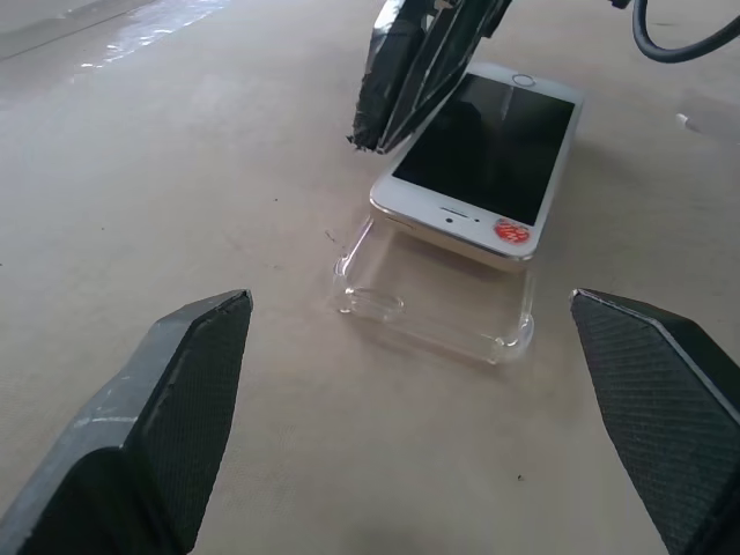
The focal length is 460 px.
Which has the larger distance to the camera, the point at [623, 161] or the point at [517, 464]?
the point at [623, 161]
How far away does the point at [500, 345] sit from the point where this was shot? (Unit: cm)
14.0 centimeters
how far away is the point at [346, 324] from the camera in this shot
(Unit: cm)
14.1 centimeters
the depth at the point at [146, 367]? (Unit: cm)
6.5 centimeters
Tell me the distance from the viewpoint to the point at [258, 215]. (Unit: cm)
16.7 centimeters
